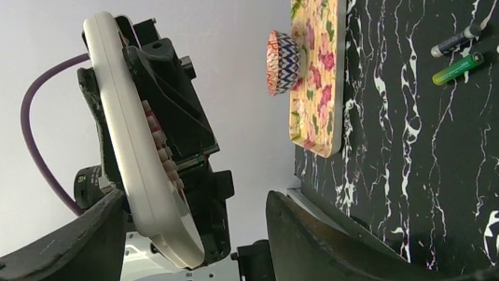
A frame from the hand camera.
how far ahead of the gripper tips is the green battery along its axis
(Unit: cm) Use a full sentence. The fingertips would draw level with the green battery after a forward move of 13.7 cm.
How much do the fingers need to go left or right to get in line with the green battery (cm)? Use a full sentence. The left-right offset of the green battery with respect to the end effector is 19.8 cm to the right.
